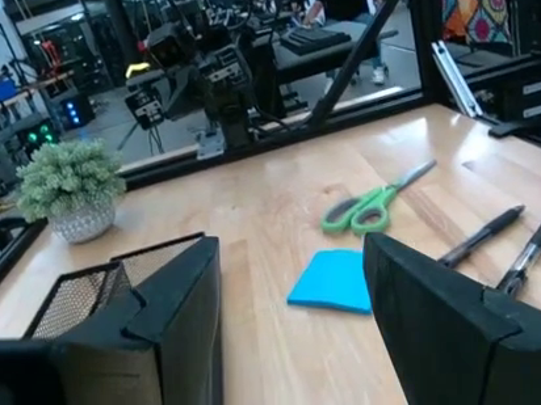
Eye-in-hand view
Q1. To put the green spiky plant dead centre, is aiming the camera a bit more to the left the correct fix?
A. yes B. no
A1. A

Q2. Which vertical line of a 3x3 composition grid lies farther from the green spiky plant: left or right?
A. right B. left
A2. A

